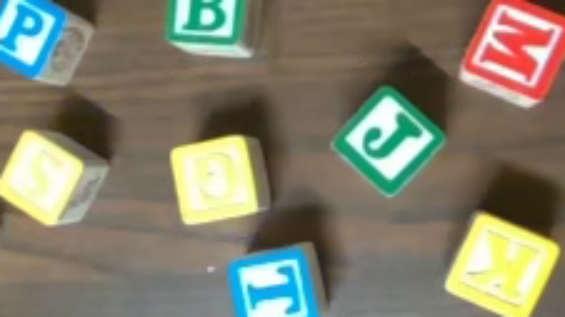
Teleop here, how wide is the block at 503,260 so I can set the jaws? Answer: 1.2 inches
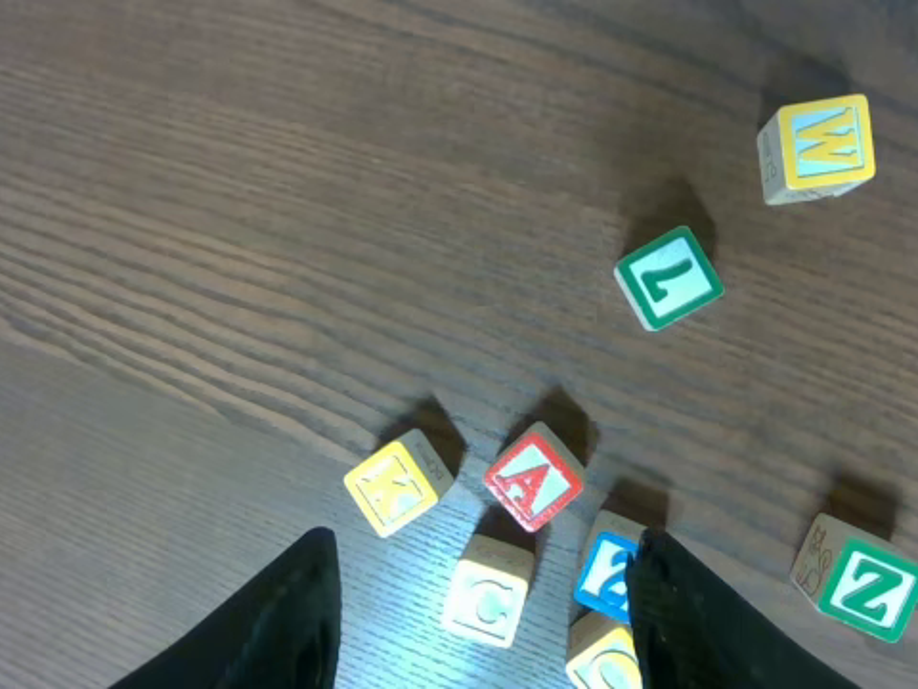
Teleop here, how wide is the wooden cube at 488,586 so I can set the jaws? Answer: 1.1 inches
